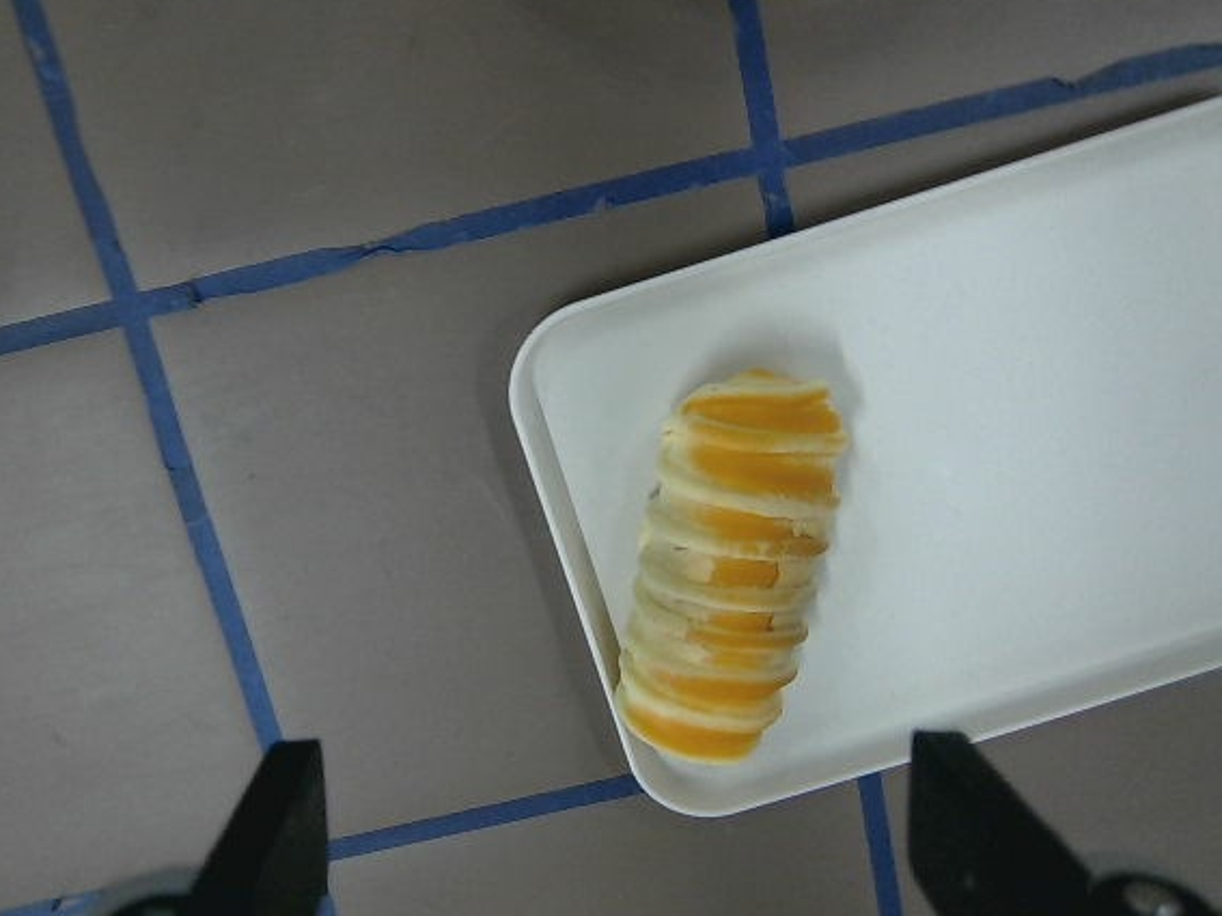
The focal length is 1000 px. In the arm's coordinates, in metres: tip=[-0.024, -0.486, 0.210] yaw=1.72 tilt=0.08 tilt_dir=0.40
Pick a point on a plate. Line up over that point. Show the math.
Plate: pixel (1009, 328)
Going straight down, the gripper lands at: (557, 440)
Gap right in the picture ~ 0.170 m
Gap up in the picture ~ 0.039 m
Picture right, in the arm's axes = (cos(yaw), sin(yaw)) = (cos(1.72), sin(1.72)) = (-0.149, 0.989)
Picture up, in the arm's axes = (-sin(yaw), cos(yaw)) = (-0.989, -0.149)
Move = gap right * picture right + gap up * picture up = 0.170 * (-0.149, 0.989) + 0.039 * (-0.989, -0.149) = (-0.064, 0.162) m
Target = tip + move = (-0.024, -0.486) + (-0.064, 0.162) = (-0.088, -0.324) m
Length of the move = sqrt((-0.064)**2 + 0.162**2) = 0.174 m
Already lined up (within 0.02 m)? 0.174 >= 0.02, so no
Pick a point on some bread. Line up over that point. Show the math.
Bread: pixel (744, 501)
Going straight down, the gripper lands at: (557, 440)
Gap right in the picture ~ 0.063 m
Gap up in the picture ~ -0.013 m
Picture right, in the arm's axes = (cos(yaw), sin(yaw)) = (cos(1.72), sin(1.72)) = (-0.149, 0.989)
Picture up, in the arm's axes = (-sin(yaw), cos(yaw)) = (-0.989, -0.149)
Move = gap right * picture right + gap up * picture up = 0.063 * (-0.149, 0.989) + (-0.013) * (-0.989, -0.149) = (0.003, 0.064) m
Target = tip + move = (-0.024, -0.486) + (0.003, 0.064) = (-0.021, -0.422) m
Length of the move = sqrt(0.003**2 + 0.064**2) = 0.064 m
Already lined up (within 0.02 m)? 0.064 >= 0.02, so no
